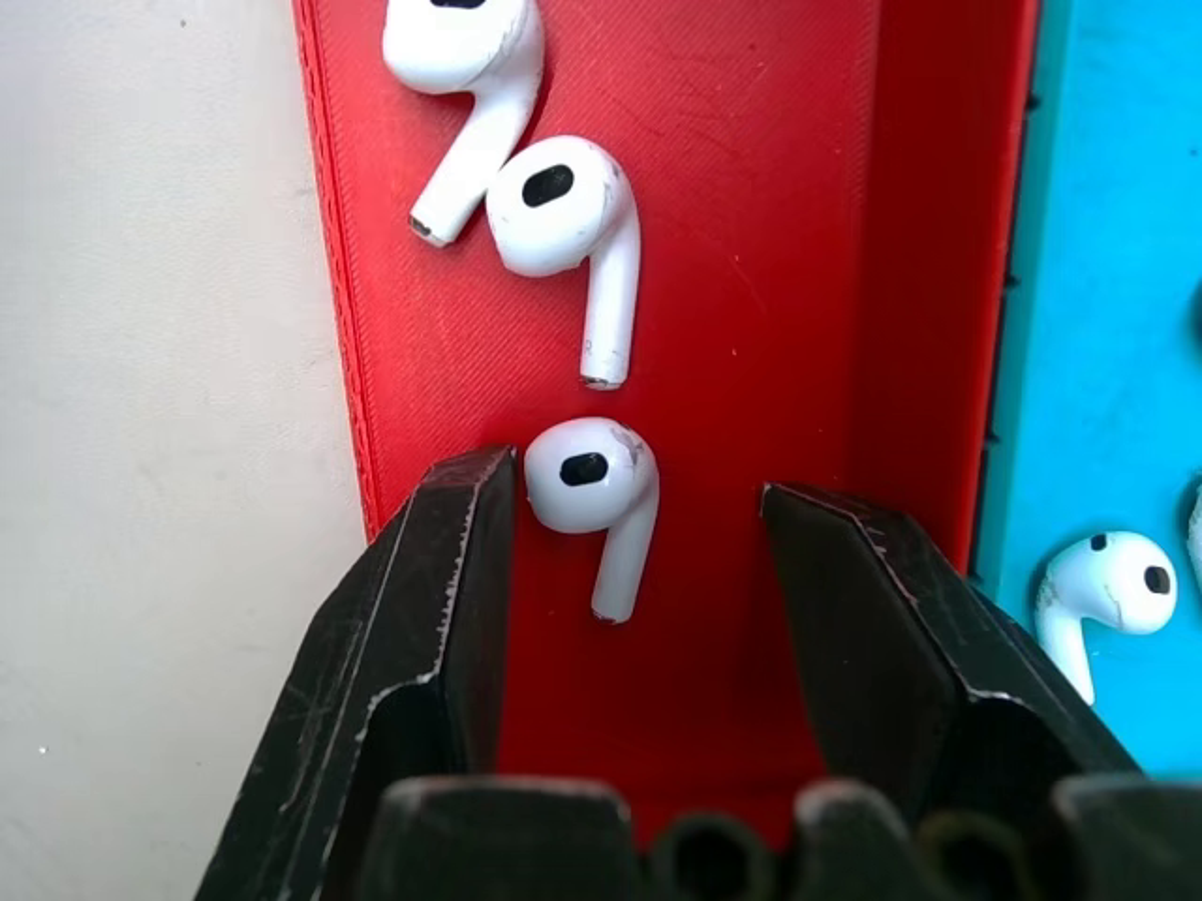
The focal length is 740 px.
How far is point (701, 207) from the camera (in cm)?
10.0
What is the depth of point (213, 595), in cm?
11.2
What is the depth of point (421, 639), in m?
0.062
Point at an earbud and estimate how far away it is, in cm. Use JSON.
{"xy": [590, 470], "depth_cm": 9.6}
